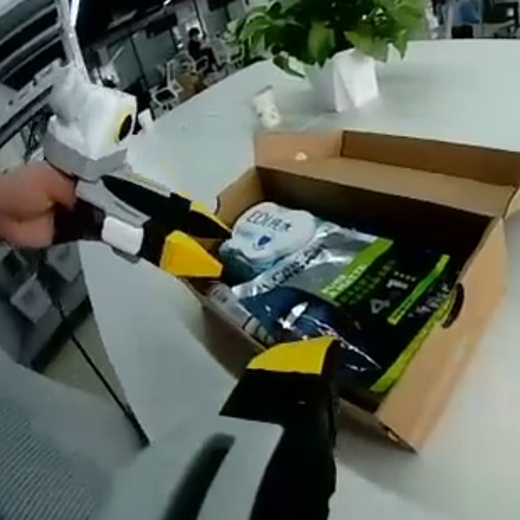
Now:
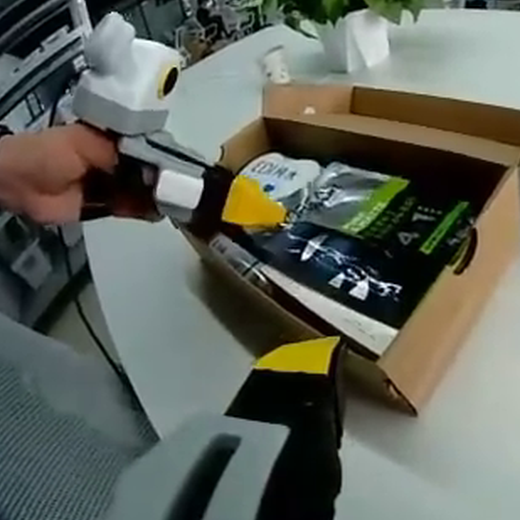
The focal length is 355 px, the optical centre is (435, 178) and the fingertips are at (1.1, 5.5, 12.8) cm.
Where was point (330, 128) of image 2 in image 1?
[319, 180]
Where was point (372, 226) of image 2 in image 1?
[349, 290]
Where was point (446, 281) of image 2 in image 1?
[436, 335]
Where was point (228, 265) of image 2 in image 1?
[229, 314]
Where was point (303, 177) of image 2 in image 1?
[297, 229]
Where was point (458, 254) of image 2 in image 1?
[444, 310]
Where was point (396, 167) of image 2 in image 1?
[382, 222]
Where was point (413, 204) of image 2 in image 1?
[390, 269]
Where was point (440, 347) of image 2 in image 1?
[432, 396]
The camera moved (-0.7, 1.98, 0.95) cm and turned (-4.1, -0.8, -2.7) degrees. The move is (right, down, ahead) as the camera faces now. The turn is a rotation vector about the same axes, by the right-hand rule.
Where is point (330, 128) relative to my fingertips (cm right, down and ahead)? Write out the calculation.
In image 1: (319, 180)
Lens distortion: too large to triangulate
Estimated depth ≈ 31.2 cm
Right of the camera ≈ -9.6 cm
Down from the camera ≈ -4.6 cm
From the fingertips = (right, down, depth) − fingertips = (-9.6, -4.6, 31.2) − (1.1, 5.5, 12.8) = (-10.7, -10.1, 18.4) cm
If I closed now, would that point be between the fingertips? no
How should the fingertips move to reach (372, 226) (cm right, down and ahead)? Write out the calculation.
In image 1: (349, 290)
Lens distortion: too large to triangulate
Estimated depth ≈ 23.8 cm
Right of the camera = (x − centre x) × depth / focal length = (372 − 435) × 23.8 / 355 = -4.2 cm
Down from the camera = (y − centre y) × depth / focal length = (226 − 178) × 23.8 / 355 = 3.2 cm
From the fingertips = (right, down, depth) − fingertips = (-4.2, 3.2, 23.8) − (1.1, 5.5, 12.8) = (-5.3, -2.3, 11.0) cm
If I closed now, would that point be between the fingertips? no
